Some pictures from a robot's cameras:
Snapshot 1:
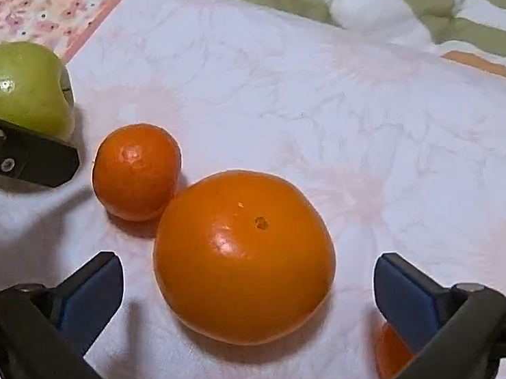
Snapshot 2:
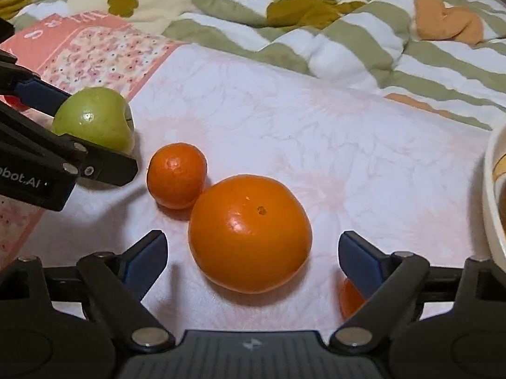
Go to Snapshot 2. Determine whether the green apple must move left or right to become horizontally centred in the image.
right

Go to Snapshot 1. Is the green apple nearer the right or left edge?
left

